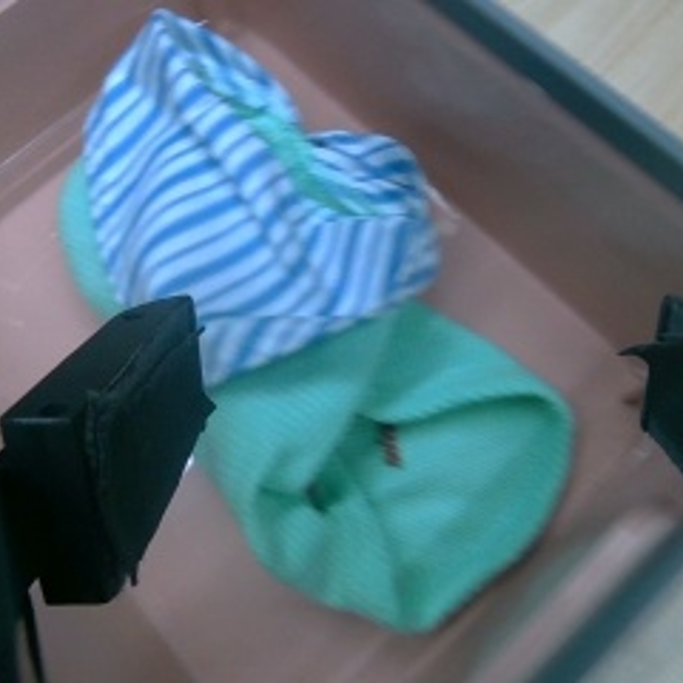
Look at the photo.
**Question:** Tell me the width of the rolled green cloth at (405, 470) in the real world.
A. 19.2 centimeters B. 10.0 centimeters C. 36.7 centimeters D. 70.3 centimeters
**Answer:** B

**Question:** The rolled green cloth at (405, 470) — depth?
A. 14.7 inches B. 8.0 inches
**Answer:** B

